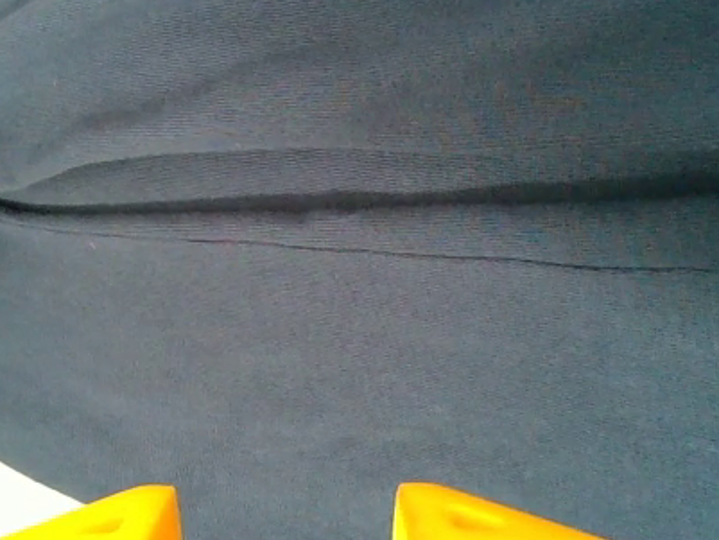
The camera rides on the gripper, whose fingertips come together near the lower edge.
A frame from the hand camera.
1. how far forward along the gripper's pointing direction is the navy cloth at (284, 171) relative to the finger tips
Answer in mm.
87 mm
2. wrist camera: gripper needs up or down to point at the navy cloth?
Up
